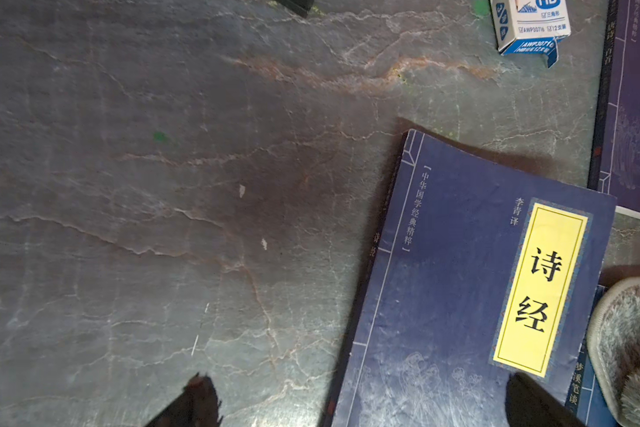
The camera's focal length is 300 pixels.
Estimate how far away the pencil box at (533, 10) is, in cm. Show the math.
True size ≈ 5.2 cm
Opposite edges: (493, 18), (567, 5)
Size in the image = √((567 − 493)² + (18 − 5)²) = 75 px
Distance = focal length × true size ÷ size in the image = 300 × 5.2 ÷ 75 = 20.8 cm
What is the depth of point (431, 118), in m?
0.189
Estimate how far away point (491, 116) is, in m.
0.201
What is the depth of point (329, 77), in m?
0.172
